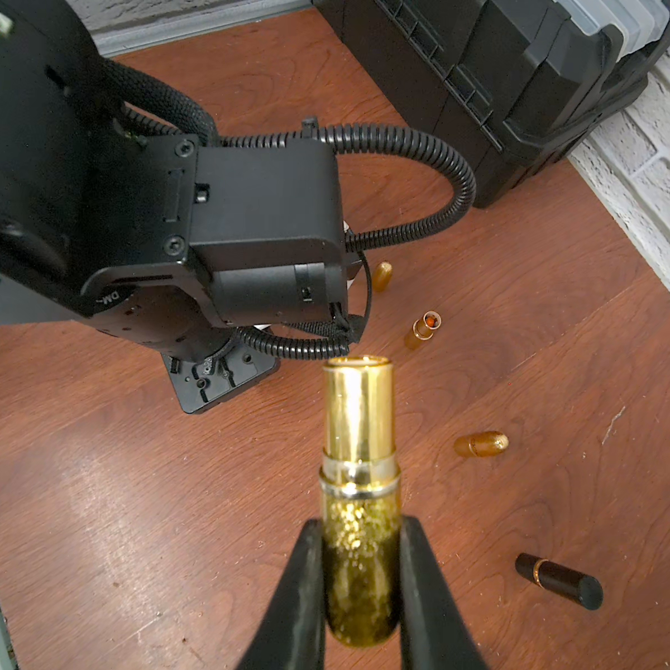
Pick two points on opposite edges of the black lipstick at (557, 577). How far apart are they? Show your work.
Physical size ≈ 7.4 cm
Opposite edges: (517, 558), (603, 599)
Apparent size = √((603 − 517)² + (599 − 558)²) = 95 px
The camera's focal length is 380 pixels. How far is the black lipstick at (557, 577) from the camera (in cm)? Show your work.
Depth = focal length × physical size / apparent size = 380 × 7.4 / 95 = 29.6 cm
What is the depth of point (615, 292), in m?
0.452
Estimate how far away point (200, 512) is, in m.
0.307
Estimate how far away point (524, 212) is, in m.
0.466
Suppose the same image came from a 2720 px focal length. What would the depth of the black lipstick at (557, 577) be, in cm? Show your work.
Depth = focal length × physical size / apparent size = 2720 × 7.4 / 95 = 211.9 cm
